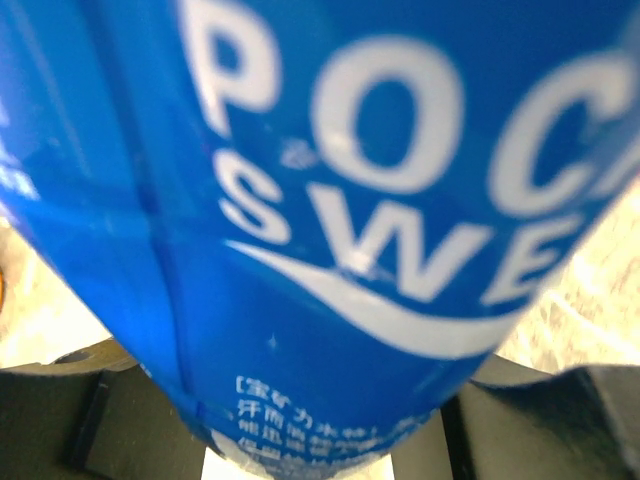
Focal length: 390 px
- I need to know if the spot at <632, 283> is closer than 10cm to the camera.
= No
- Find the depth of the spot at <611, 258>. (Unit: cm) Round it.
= 24
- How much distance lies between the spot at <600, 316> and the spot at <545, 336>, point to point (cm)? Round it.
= 3
